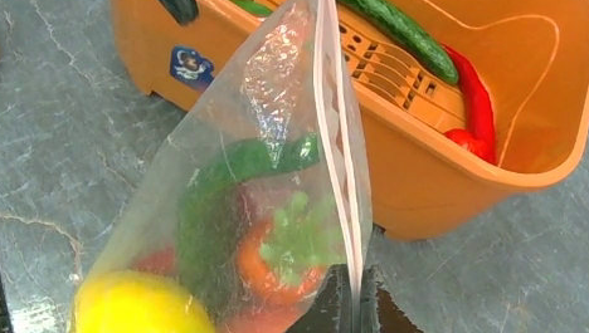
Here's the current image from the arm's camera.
How far is the spot at pixel x=86, y=207 from where the picture was taken? [metres]
0.427 m.

Which is closer: the spot at pixel x=10, y=290, the spot at pixel x=176, y=189?
The spot at pixel x=176, y=189.

the spot at pixel x=44, y=130 or the spot at pixel x=29, y=322 nearer to camera
The spot at pixel x=29, y=322.

Give the depth of the spot at pixel x=504, y=185 relative to the camera. [metres]
0.335 m.

